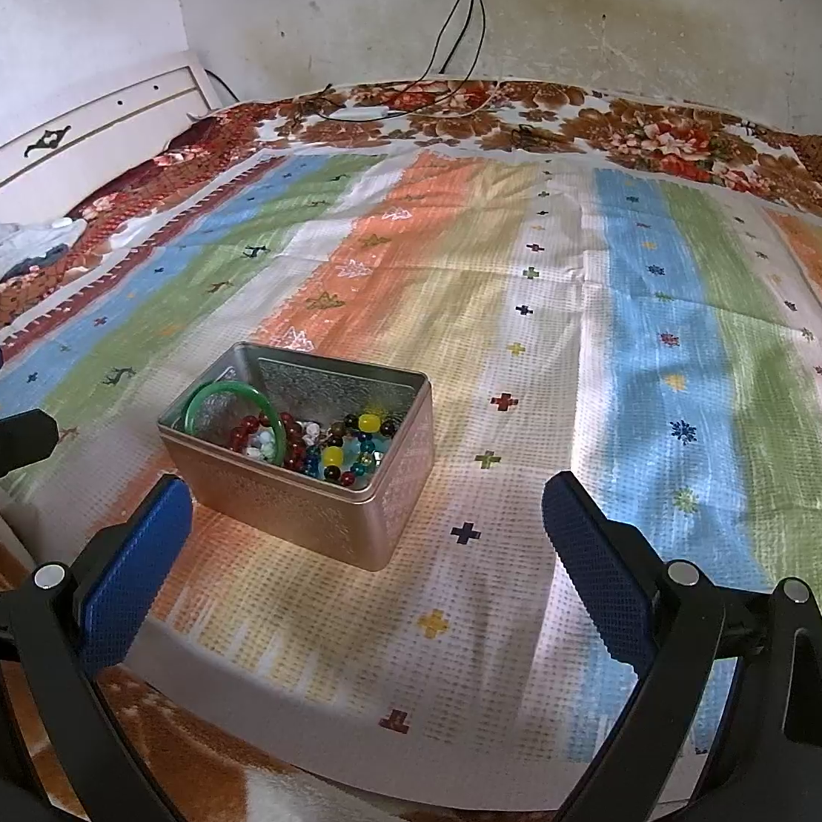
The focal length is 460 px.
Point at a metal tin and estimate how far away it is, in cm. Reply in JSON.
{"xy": [357, 528], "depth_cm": 20.4}
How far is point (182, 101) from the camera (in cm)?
113.4
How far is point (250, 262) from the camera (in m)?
0.532
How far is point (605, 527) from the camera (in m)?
0.084
